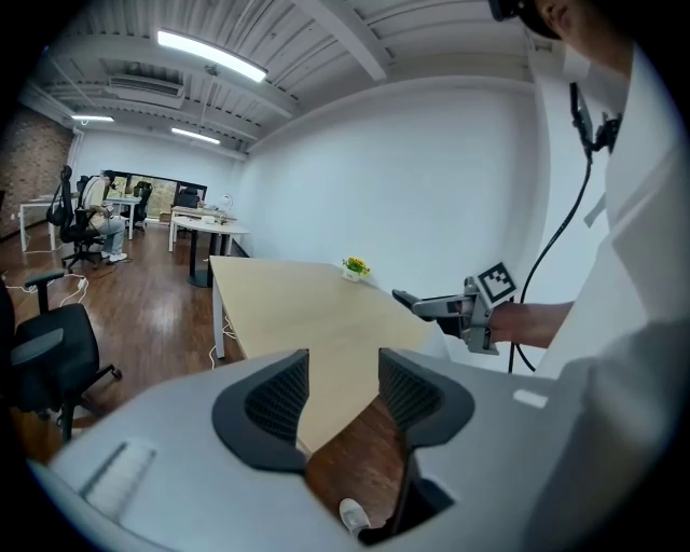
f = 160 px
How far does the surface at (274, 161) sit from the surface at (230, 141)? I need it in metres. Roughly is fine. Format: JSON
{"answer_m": 3.97}
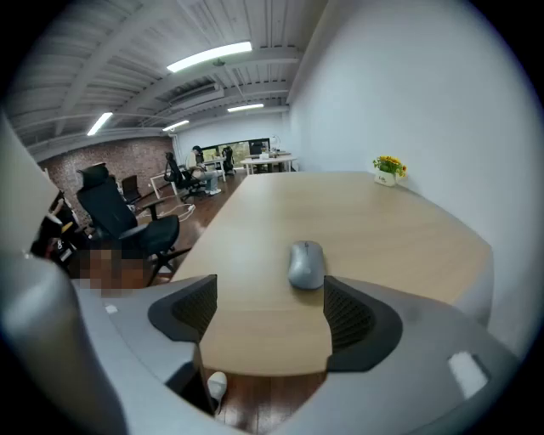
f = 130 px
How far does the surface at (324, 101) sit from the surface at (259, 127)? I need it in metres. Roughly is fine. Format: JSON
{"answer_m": 4.88}
